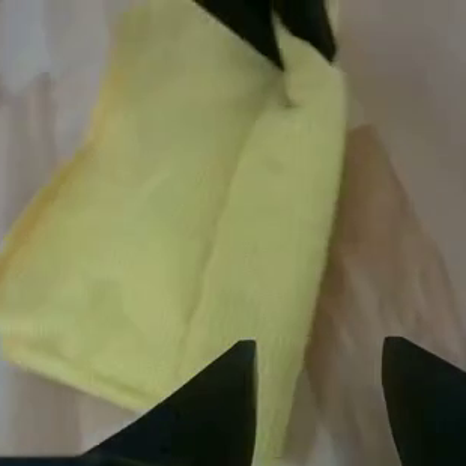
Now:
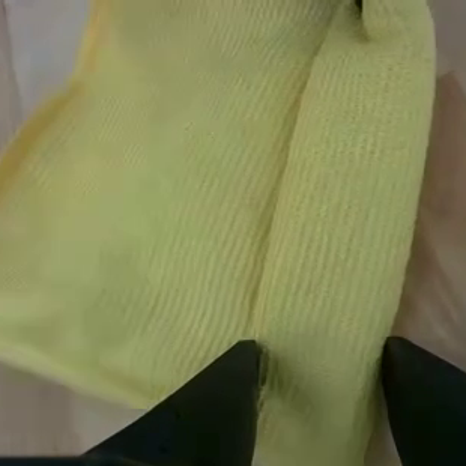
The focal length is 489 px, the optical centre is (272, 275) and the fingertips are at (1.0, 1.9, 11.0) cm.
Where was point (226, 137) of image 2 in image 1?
[185, 187]
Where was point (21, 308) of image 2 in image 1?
[44, 325]
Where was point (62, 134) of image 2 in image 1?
[75, 187]
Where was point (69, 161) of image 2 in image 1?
[78, 209]
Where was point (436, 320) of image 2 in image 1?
[345, 330]
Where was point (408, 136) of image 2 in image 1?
[317, 182]
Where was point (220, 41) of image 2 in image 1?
[192, 109]
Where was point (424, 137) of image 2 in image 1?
[333, 182]
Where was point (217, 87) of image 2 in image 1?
[189, 144]
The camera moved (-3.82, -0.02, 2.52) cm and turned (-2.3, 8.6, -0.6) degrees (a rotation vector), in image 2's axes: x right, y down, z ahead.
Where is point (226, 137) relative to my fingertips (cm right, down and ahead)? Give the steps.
Same point in image 1: (185, 187)
Lens distortion: small
Corrected for the turn = (185, 187) rotated by (2.3, -8.6, 0.6) degrees = (107, 161)
Shift in x = 107 - 226 = -119 px
Pixels from centre = 107 - 272 = -165 px
Depth = (focal length * move right - pixels from centre * move ahead) / shift = (489 * (-3.82) - (-165) * 2.52) / (-119) = (-1867.98 - (-415.8)) / (-119) = -1452.18 / (-119) = 12.2 cm
Right of the camera = (x - centre x) * depth / focal length = (226 - 272) * 12.2 / 489 = -1.1 cm
Down from the camera = (y - centre y) * depth / focal length = (137 - 275) * 12.2 / 489 = -3.4 cm
From the fingertips = (right, down, depth) - fingertips = (-1.1, -3.4, 12.2) - (1.0, 1.9, 11.0) = (-2.1, -5.3, 1.2) cm
Between the fingers? no
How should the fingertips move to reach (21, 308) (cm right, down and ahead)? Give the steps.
Same point in image 1: (44, 325)
Lens distortion: small
Corrected for the turn = (44, 325) rotated by (2.3, -8.6, 0.6) degrees = (-52, 306)
Shift in x = -52 - 21 = -73 px
Pixels from centre = -52 - 272 = -324 px
Depth = (focal length * move right - pixels from centre * move ahead) / shift = (489 * (-3.82) - (-324) * 2.52) / (-73) = (-1867.98 - (-816.48)) / (-73) = -1051.5 / (-73) = 14.4 cm
Right of the camera = (x - centre x) * depth / focal length = (21 - 272) * 14.4 / 489 = -7.4 cm
Down from the camera = (y - centre y) * depth / focal length = (308 - 275) * 14.4 / 489 = 1.0 cm
From the fingertips = (right, down, depth) - fingertips = (-7.4, 1.0, 14.4) - (1.0, 1.9, 11.0) = (-8.4, -0.9, 3.4) cm
Between the fingers? no
